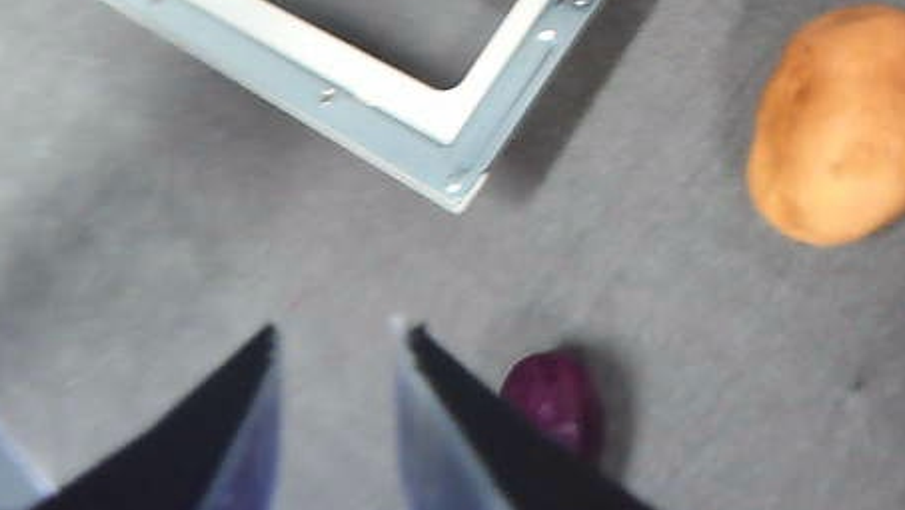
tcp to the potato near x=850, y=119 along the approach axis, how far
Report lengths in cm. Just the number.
18.7

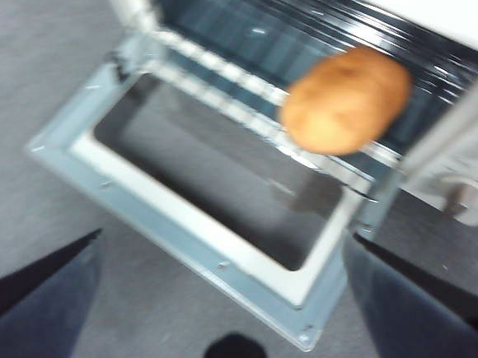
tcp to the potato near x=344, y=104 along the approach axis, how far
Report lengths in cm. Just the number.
13.4

